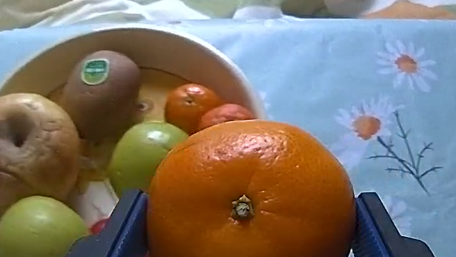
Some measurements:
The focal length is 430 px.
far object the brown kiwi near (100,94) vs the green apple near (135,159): brown kiwi
